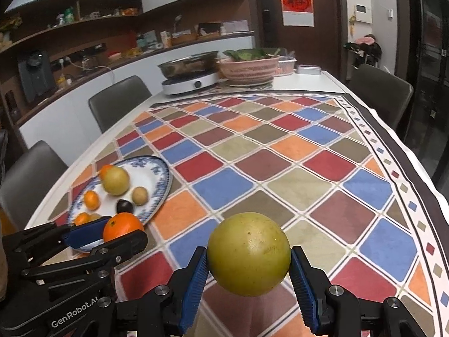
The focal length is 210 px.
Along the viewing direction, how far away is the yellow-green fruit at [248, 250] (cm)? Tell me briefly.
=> From the lens, the yellow-green fruit at [248, 250] is about 9.7 cm away.
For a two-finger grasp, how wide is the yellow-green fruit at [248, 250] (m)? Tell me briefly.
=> A grasp on the yellow-green fruit at [248, 250] requires a jaw opening of about 0.045 m.
